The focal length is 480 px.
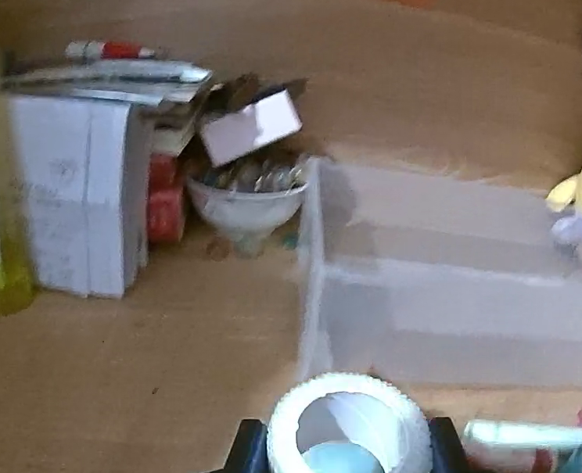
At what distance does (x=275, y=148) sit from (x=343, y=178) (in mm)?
77

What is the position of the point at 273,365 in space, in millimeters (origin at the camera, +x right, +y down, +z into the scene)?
(-11, 75, 273)

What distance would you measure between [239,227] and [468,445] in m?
0.24

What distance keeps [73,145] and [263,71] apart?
203mm

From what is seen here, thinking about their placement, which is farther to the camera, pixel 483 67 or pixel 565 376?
pixel 483 67

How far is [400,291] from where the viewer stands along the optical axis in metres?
0.23

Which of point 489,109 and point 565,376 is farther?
point 489,109

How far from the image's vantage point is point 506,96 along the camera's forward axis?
441mm

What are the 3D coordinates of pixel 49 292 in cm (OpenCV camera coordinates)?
(-17.6, 3.4, 31.6)

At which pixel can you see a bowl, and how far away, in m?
(246, 197), 0.354 m

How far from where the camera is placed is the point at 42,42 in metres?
0.38

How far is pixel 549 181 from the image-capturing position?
487 mm

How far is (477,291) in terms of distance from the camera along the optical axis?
227 mm

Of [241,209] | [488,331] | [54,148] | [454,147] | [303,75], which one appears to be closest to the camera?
[488,331]

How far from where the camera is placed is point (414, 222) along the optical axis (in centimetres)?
38.1

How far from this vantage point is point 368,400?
11.4cm

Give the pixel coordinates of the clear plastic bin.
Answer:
[473, 322]

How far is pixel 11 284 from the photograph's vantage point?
0.29m

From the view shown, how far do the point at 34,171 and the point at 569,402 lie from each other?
1.232 ft
